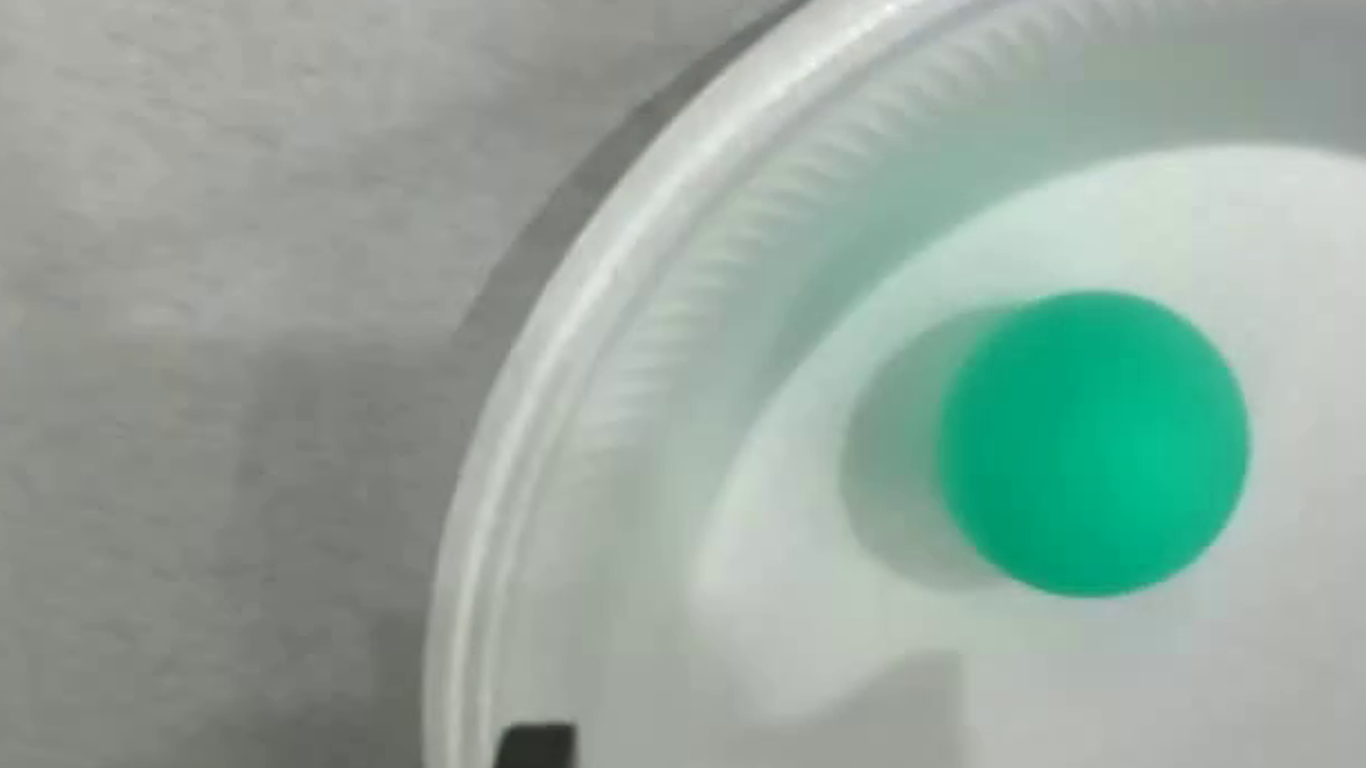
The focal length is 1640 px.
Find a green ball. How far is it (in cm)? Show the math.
Pixel: (1093, 415)
Edge pixels: (939, 444), (1248, 444)
Span in pixels = 1248 − 939 = 309 px
Real span ≈ 3.8 cm
Distance = focal length × real span ÷ span in pixels = 1640 × 3.8 ÷ 309 = 20.2 cm
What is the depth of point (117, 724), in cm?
23.8
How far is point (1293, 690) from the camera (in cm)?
25.5
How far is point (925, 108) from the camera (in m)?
0.203
